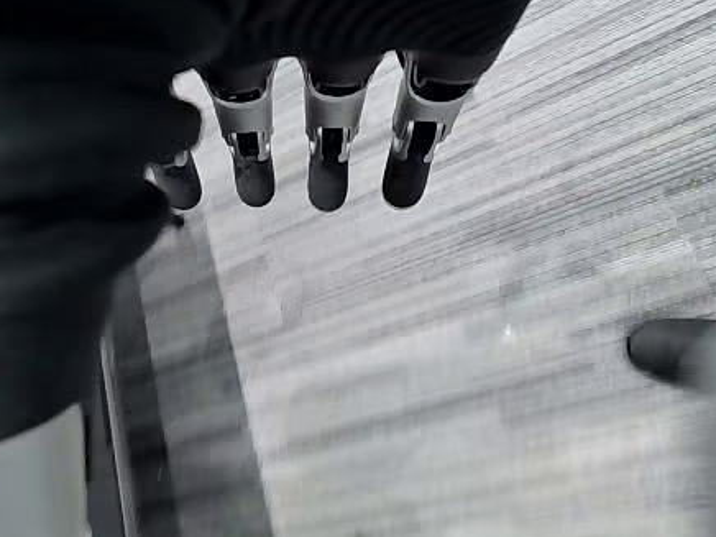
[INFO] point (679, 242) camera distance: 22.0 inches
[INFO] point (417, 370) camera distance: 24.3 inches
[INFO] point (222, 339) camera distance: 27.8 inches
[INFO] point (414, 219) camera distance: 25.1 inches
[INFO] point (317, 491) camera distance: 25.2 inches
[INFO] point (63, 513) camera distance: 2.4 inches
